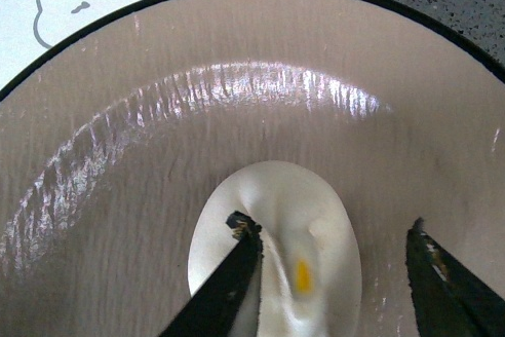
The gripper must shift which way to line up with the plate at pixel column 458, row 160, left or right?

right

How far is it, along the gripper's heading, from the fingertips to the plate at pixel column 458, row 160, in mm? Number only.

32

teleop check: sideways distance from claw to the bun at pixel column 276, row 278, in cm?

1.3 left

